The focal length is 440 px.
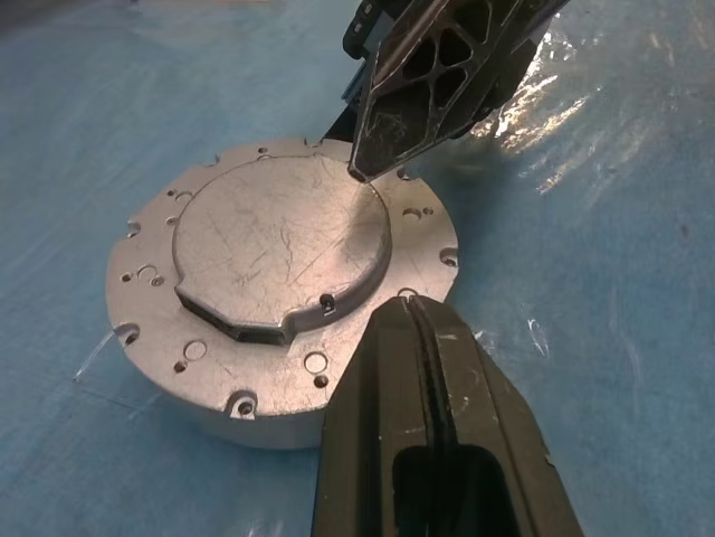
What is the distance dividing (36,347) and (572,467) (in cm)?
17.7

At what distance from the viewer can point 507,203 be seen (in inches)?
7.12

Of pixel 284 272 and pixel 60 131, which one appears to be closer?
pixel 284 272

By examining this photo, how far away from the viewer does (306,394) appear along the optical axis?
11.2 centimetres

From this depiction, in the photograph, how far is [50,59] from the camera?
0.34 meters

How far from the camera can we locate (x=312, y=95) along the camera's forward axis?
0.847ft

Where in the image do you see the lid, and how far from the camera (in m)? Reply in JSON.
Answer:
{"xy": [279, 235], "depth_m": 0.131}

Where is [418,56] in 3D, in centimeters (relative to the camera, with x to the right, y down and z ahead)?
(1.4, -5.0, 10.1)

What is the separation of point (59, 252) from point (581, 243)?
214 millimetres

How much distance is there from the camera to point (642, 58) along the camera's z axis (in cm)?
25.2

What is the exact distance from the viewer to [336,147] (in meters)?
0.17

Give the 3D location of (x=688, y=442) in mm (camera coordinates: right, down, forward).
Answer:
(86, 44, 113)

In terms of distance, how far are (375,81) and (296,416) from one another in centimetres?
8.4

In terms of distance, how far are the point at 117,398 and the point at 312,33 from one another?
289mm

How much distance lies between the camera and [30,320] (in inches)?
6.49

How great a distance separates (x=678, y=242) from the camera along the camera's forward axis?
15.9cm

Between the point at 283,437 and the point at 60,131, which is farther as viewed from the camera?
the point at 60,131

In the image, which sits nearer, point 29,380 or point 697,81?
point 29,380
